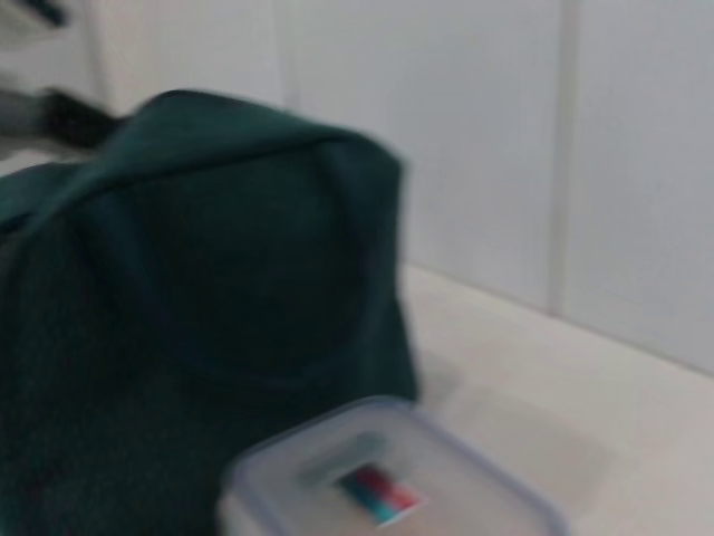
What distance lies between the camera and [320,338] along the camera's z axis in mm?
334

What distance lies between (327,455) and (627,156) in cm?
27.1

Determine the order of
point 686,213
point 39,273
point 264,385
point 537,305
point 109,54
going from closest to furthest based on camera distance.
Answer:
1. point 39,273
2. point 264,385
3. point 686,213
4. point 537,305
5. point 109,54

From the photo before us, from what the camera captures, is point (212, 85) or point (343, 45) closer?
point (343, 45)

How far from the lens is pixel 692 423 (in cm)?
39.3

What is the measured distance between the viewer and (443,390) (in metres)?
0.45

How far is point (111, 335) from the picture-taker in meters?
0.29

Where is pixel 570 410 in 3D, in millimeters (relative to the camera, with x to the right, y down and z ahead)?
(127, 86, 419)

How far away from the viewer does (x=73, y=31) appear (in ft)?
3.98

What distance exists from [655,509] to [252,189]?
0.830 ft

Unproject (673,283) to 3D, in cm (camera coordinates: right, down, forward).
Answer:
(19.7, 0.8, 43.4)

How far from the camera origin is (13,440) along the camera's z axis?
0.29 m

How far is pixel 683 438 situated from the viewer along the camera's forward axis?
15.07 inches

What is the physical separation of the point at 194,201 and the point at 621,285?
12.01 inches

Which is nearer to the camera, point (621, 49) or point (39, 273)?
point (39, 273)

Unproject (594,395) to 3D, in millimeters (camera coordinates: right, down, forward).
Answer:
(145, 79, 428)

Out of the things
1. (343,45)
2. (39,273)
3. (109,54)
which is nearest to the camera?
(39,273)

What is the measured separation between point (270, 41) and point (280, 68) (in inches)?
1.20

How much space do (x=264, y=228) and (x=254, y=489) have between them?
11.5cm

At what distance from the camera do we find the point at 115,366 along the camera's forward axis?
0.956ft

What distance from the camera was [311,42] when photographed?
0.67m

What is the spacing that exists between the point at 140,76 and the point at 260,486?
3.066 feet

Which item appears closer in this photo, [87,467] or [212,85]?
[87,467]
